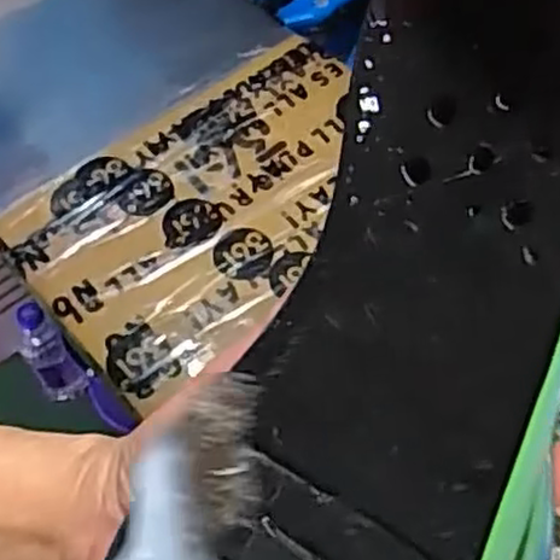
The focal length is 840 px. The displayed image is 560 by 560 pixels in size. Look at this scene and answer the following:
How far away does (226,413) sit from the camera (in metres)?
0.246

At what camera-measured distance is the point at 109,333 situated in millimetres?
466

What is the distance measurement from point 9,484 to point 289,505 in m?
0.105

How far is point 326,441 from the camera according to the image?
9.36 inches

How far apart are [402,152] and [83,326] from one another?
0.935ft

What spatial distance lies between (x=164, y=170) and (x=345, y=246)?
0.306 meters

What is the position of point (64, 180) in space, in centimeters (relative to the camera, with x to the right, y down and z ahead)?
(-12.9, -6.1, 51.4)

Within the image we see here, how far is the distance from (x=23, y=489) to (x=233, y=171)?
0.267m

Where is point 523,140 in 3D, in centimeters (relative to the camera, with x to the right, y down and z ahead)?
(6.2, -3.5, 20.6)

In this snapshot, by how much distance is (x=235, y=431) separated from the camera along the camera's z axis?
0.811 feet

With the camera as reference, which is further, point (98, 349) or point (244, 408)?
point (98, 349)

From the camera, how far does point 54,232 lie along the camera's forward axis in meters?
0.493

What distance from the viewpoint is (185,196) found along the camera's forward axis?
50.9cm

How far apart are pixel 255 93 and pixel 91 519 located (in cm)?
33.4

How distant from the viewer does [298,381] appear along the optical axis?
0.791ft

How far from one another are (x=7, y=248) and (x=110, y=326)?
8.2 cm

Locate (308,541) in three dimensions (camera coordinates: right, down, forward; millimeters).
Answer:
(8, 70, 238)

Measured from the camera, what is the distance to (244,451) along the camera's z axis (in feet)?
0.816

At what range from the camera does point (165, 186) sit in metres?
0.511
